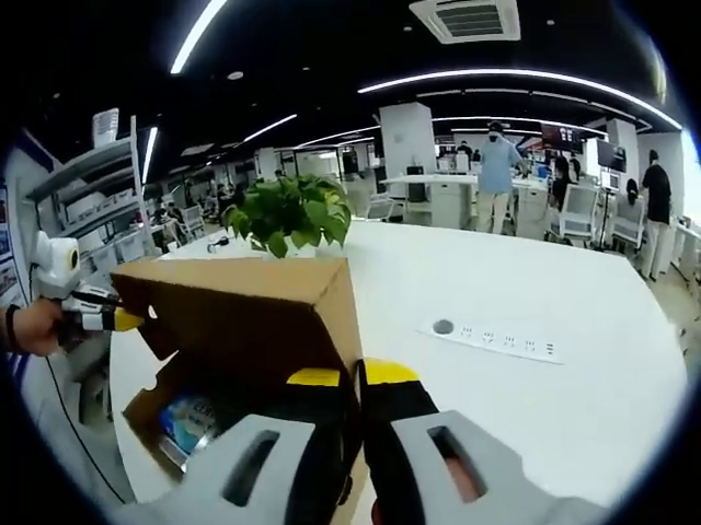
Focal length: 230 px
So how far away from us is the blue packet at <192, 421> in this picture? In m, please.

About 0.189 meters

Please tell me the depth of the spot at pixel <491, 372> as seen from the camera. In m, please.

About 0.266 meters

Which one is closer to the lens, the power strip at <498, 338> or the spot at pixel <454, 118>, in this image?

The power strip at <498, 338>

